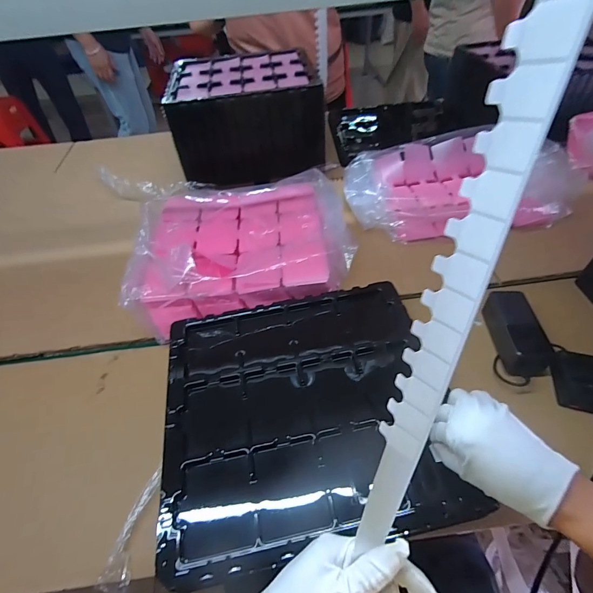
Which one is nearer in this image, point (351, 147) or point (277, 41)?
point (351, 147)

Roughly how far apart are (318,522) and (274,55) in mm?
1134

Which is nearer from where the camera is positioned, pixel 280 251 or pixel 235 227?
pixel 280 251

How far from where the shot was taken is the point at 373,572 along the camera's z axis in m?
0.26

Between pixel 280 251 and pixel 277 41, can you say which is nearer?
pixel 280 251

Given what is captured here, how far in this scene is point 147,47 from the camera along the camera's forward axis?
82.89 inches

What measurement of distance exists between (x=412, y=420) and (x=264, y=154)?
85.7 centimetres

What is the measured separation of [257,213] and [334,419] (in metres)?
0.46

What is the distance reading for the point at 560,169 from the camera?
29.91 inches

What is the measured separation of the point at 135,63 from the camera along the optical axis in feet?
6.37

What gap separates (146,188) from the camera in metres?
0.92

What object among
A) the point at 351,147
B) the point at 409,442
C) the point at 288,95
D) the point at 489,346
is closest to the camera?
the point at 409,442

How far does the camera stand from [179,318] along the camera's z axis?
2.036 feet

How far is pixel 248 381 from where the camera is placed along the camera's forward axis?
48.6 centimetres

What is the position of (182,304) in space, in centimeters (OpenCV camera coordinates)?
(-19.7, 1.5, 59.6)

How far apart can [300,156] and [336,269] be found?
0.45 meters

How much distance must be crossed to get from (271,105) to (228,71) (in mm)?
239

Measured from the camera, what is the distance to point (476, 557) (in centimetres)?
48.9

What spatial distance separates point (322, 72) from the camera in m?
1.03

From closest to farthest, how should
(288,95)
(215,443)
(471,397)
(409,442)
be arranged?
1. (409,442)
2. (471,397)
3. (215,443)
4. (288,95)

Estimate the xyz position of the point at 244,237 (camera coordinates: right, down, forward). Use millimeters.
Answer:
(-102, -117, 681)

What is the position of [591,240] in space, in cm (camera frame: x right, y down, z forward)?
(59.7, -11.3, 69.5)

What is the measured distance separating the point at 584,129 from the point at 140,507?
1161 millimetres
